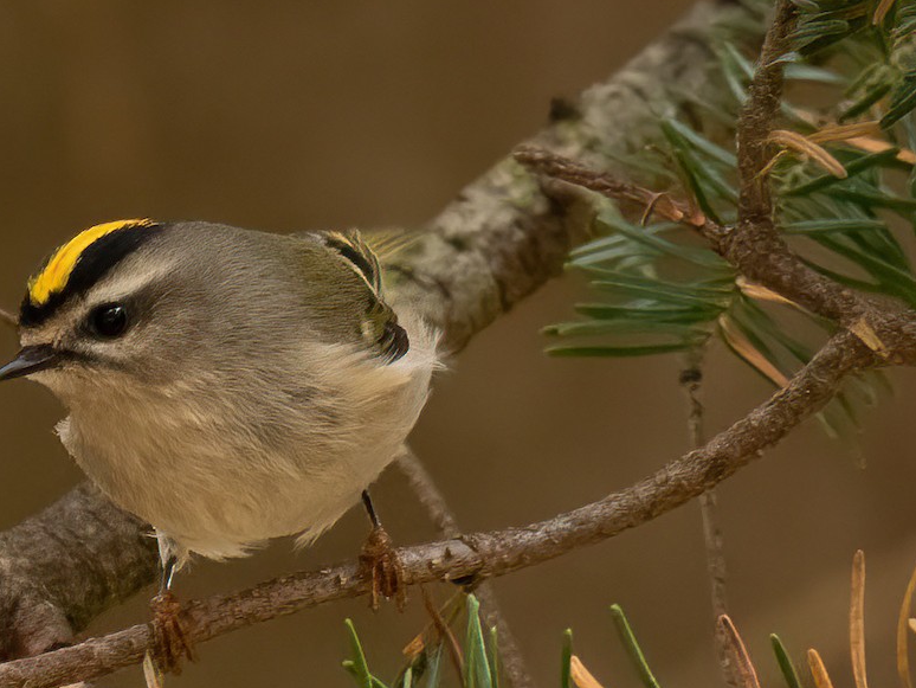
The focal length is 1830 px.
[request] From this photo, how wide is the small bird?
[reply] 5 centimetres
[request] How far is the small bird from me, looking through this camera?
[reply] 24 centimetres
